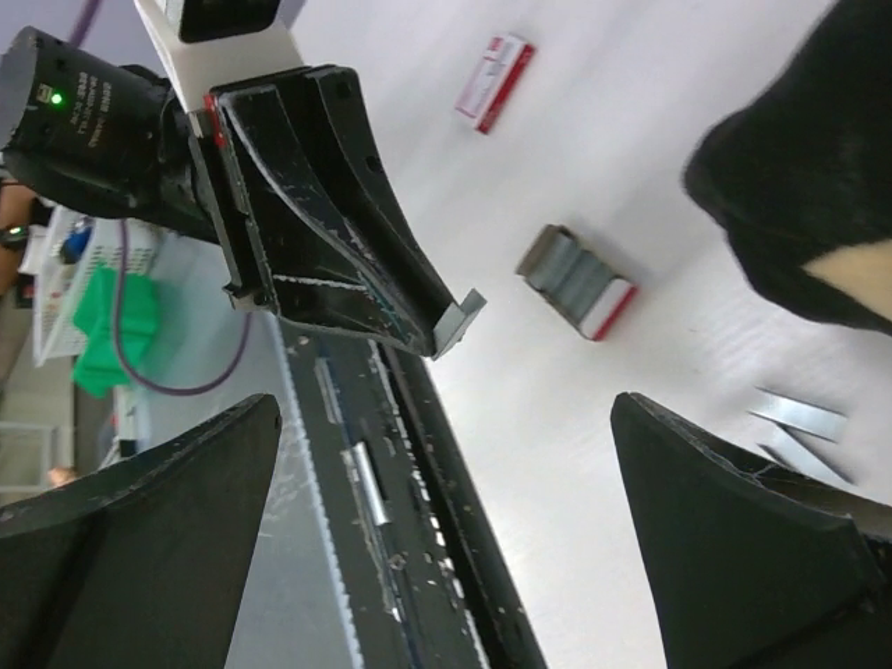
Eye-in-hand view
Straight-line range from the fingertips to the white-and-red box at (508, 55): 14 in.
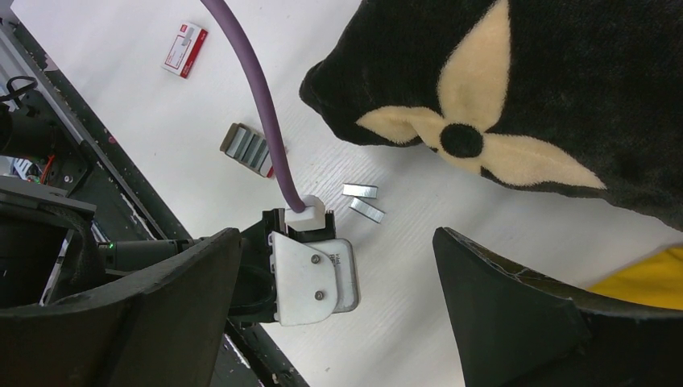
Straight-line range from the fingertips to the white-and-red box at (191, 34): 17 in.
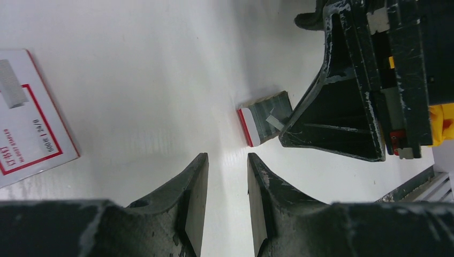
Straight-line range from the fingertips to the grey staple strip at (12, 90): 5 in.
